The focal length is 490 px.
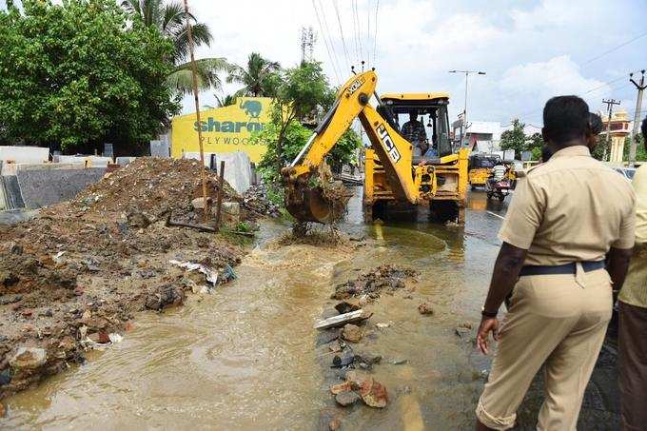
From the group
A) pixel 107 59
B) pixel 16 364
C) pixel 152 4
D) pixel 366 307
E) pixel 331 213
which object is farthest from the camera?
pixel 152 4

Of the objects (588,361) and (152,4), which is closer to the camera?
(588,361)

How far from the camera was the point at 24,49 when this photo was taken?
1738 cm

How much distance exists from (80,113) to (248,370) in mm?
16764

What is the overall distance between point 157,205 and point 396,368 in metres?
8.82

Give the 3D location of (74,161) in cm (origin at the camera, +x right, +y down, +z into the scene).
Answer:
(-746, -163, 1456)

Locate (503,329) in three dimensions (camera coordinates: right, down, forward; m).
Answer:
(0.90, 0.57, 2.43)

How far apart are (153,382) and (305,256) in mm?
4636

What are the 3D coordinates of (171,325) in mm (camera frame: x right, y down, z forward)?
(-1675, 1218, 5359)

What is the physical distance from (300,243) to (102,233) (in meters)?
3.52

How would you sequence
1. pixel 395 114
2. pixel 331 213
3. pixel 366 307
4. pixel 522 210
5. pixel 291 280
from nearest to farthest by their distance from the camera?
pixel 522 210 → pixel 366 307 → pixel 291 280 → pixel 331 213 → pixel 395 114

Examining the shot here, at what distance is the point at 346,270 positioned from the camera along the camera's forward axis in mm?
7469

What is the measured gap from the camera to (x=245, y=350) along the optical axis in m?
4.69

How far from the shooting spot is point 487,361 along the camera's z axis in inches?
164

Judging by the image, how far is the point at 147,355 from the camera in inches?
182

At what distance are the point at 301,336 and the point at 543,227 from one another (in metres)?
3.27

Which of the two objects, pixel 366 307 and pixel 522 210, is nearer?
pixel 522 210

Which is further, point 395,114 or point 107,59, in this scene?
point 107,59

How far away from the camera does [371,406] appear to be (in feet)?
11.2

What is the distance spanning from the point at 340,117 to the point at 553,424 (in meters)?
7.43

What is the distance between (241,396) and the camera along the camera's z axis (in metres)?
3.79

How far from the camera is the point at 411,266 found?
25.6 ft

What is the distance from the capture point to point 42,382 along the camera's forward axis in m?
4.06
